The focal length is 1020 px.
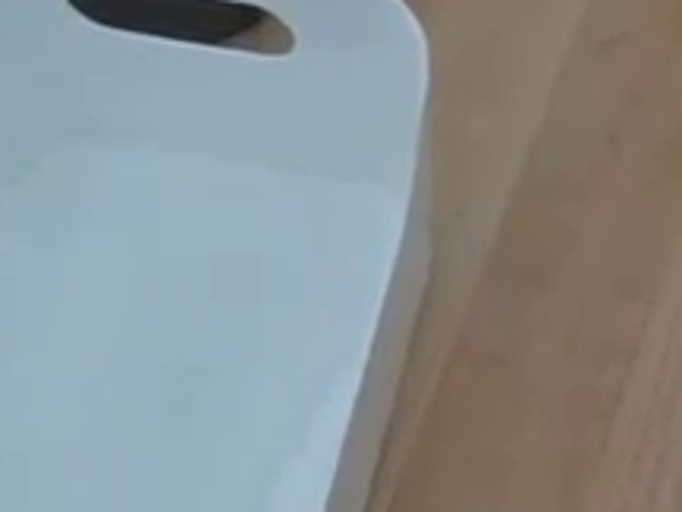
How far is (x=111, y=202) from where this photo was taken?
306 mm

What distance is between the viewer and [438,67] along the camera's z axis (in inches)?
12.36

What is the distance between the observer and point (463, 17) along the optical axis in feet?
1.051

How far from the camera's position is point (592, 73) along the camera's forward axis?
0.994 ft

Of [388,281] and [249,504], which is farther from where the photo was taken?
[249,504]

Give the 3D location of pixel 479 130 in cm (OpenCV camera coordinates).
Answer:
(4.1, -3.6, 30.2)

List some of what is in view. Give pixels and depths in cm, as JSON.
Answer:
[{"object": "white bin", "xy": [187, 17], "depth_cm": 27.3}]

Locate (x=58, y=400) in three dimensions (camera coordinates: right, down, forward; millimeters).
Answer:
(-73, 39, 284)

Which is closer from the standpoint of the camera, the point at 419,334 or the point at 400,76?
the point at 400,76

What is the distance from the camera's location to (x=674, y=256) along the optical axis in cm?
27.2

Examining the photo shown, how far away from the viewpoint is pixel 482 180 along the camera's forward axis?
0.964 ft

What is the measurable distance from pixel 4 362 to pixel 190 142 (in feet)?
0.256

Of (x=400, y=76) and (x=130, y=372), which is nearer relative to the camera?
(x=400, y=76)

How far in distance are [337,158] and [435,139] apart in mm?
34

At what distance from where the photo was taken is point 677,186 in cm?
28.1

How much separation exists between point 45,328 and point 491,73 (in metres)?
0.146

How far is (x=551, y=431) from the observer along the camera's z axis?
0.257 meters

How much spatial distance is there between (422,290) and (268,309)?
4.2cm
